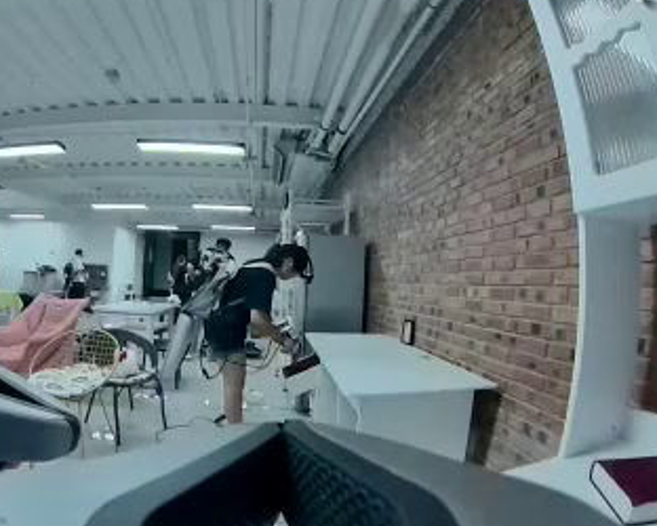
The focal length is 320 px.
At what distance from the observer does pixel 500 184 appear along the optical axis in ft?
3.943

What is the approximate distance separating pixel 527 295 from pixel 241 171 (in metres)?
3.655

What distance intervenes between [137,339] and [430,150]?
2.311 meters

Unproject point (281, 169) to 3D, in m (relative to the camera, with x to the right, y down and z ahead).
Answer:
(-0.576, -1.175, 3.852)

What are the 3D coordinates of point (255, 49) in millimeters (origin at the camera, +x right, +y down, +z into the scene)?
(-511, -1628, 2108)

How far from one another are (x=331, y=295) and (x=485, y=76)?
1812 millimetres

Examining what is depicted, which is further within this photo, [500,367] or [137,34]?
[137,34]

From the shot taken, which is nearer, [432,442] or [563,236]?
[563,236]

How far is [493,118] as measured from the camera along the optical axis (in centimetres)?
120.9

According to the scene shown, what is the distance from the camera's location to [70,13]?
1407mm

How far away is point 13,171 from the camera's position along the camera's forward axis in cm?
316.5

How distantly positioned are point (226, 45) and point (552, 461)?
283.2 cm

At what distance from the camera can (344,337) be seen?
207.1 centimetres

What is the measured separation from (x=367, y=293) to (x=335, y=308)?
1.083 ft

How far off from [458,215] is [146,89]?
9.418 ft

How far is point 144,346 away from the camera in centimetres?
203.2

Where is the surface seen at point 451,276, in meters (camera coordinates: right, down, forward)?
(0.600, 0.066, 1.526)

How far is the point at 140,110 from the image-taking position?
264.7 centimetres

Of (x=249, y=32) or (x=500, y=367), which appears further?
(x=249, y=32)

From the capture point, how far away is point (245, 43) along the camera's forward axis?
80.56 inches

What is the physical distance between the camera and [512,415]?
3.448 feet

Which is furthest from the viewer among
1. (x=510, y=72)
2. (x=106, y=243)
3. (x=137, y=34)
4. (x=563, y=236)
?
(x=106, y=243)

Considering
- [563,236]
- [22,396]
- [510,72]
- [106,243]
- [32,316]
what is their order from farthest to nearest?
[106,243] > [32,316] > [510,72] > [563,236] > [22,396]
